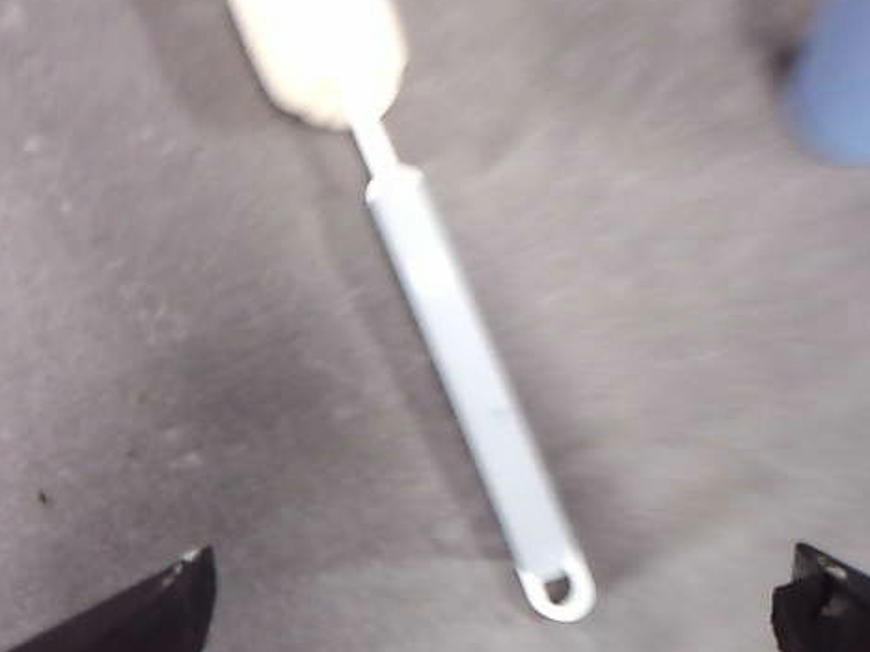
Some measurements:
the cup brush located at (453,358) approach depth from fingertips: 16.1 centimetres
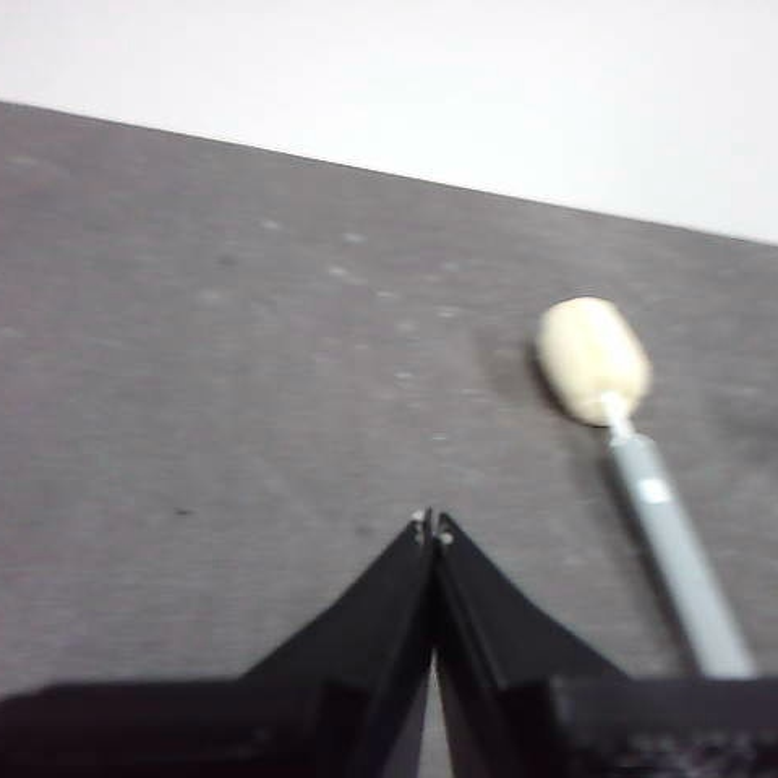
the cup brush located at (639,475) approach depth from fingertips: 21.1 centimetres
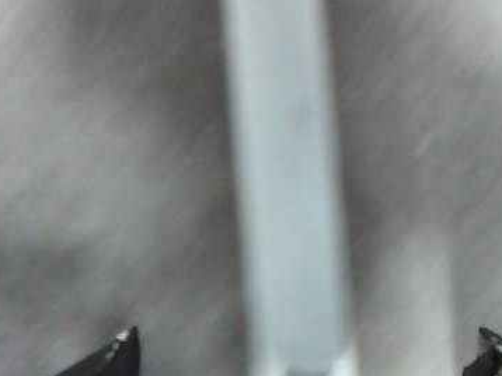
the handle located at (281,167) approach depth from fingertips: 2.4 centimetres
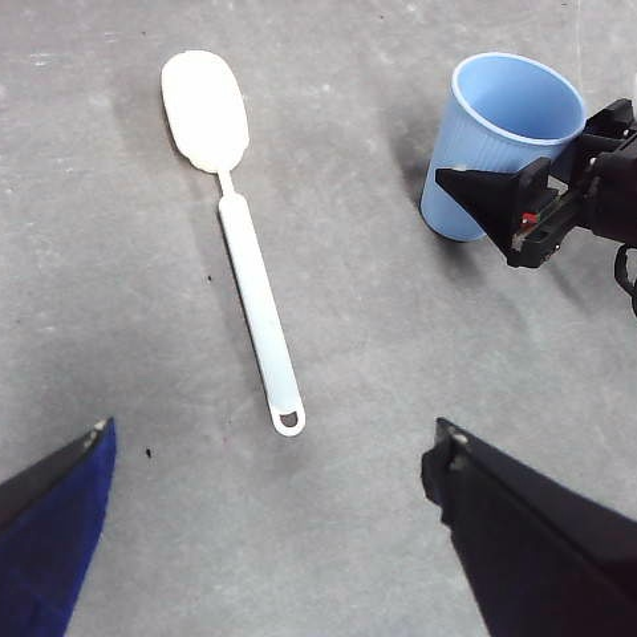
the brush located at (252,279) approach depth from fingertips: 25.1 centimetres
